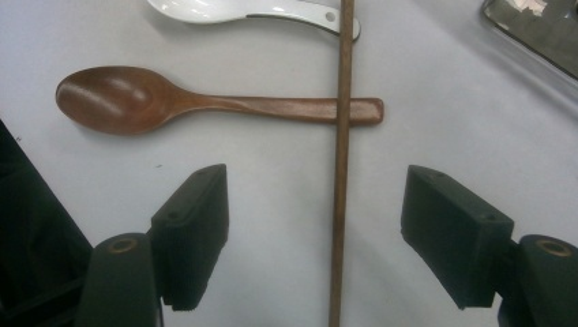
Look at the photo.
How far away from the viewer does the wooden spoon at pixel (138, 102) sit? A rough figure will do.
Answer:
16 cm
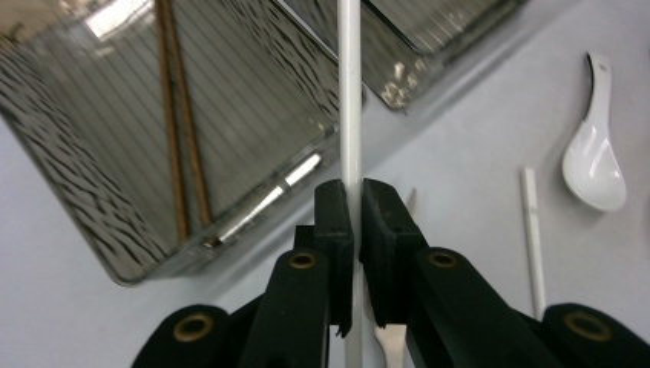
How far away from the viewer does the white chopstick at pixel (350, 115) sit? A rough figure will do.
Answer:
9 cm
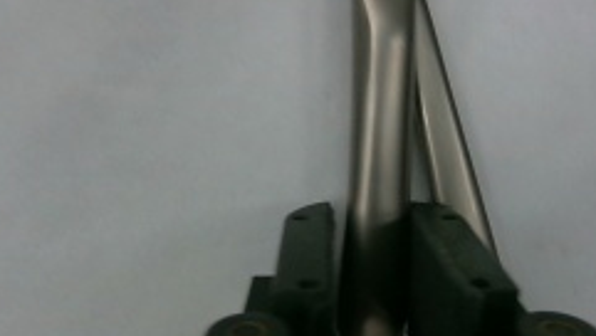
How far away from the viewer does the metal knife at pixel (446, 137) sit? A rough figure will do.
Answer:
9 cm
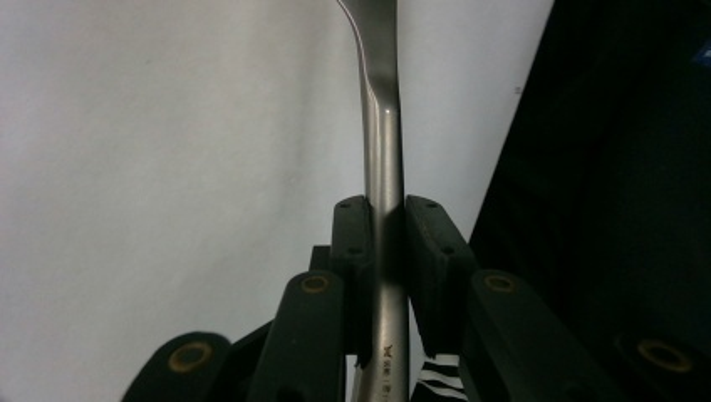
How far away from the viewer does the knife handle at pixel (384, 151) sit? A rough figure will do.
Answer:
9 cm
